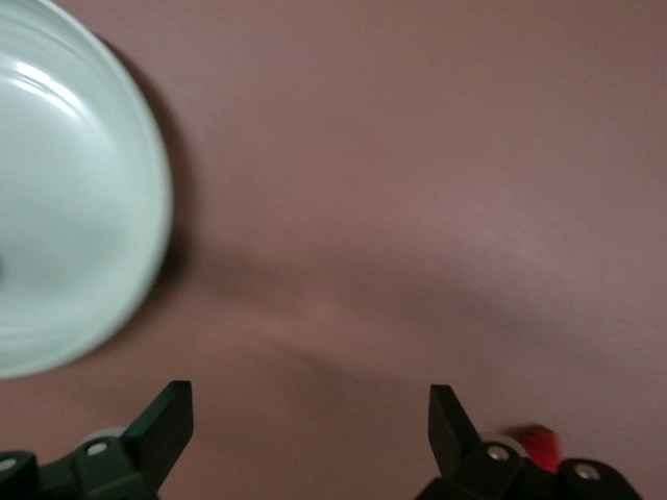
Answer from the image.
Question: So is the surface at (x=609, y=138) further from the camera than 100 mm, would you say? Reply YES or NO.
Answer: YES

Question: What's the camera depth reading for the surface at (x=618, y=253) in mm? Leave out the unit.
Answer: 257

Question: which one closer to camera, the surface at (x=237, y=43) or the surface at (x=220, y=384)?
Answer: surface at (x=237, y=43)

